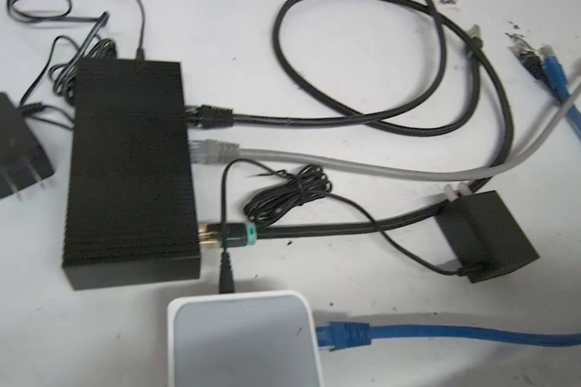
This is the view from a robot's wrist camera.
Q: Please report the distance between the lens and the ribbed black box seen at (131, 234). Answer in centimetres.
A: 17.6 centimetres
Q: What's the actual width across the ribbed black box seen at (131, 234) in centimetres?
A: 6.3 centimetres
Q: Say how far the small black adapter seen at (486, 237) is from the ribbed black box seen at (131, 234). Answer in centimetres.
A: 20.9 centimetres
